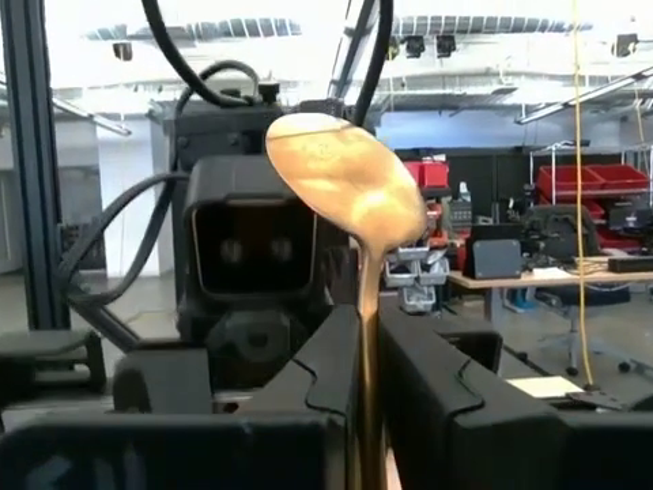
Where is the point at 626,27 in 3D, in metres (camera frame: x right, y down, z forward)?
(2.680, -1.940, 3.959)

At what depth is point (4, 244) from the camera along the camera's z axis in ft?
16.005

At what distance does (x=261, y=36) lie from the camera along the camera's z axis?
3.615m

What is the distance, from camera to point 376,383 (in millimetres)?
92

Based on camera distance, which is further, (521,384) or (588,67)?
(588,67)

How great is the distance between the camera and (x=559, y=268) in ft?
7.681

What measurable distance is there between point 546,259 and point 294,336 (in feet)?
8.958

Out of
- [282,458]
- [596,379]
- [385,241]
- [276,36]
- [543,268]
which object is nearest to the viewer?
[282,458]

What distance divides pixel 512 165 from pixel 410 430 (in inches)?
208.71

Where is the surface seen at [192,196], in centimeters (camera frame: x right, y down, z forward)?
(-4.7, -1.7, 15.5)

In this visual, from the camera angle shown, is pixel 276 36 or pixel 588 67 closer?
pixel 276 36

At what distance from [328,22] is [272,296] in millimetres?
3776

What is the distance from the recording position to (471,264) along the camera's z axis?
2181 millimetres

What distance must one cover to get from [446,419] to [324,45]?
4121 mm

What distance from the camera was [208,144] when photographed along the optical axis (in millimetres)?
221

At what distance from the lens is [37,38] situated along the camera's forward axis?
49.1 centimetres

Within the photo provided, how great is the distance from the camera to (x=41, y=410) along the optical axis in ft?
0.490
